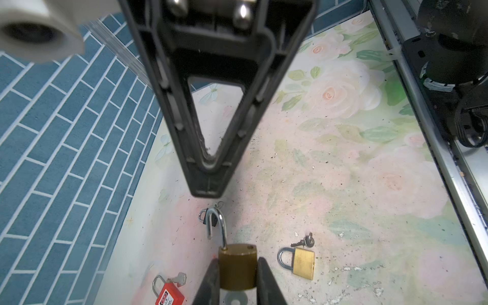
[request] Scanning the image from right to left, is the red padlock at column 171, row 293 passed before the brass padlock at column 302, row 266?
[reply] no
[request] To line the brass padlock at column 302, row 266 up horizontally with the red padlock at column 171, row 293 in the image, which way should it slide, right or left?
[reply] left
